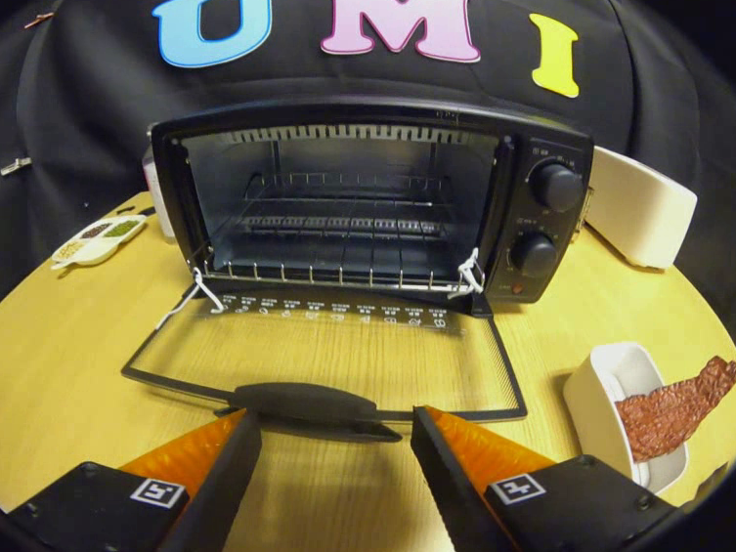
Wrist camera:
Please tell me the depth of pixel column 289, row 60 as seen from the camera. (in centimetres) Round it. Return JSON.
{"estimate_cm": 52}
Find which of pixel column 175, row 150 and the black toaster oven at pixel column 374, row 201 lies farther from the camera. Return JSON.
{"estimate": "black toaster oven at pixel column 374, row 201"}
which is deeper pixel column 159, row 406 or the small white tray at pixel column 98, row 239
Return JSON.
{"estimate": "small white tray at pixel column 98, row 239"}
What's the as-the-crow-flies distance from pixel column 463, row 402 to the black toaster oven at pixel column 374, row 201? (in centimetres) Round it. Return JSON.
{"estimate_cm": 30}
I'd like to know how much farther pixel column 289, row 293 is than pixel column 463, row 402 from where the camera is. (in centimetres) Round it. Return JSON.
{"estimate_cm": 9}
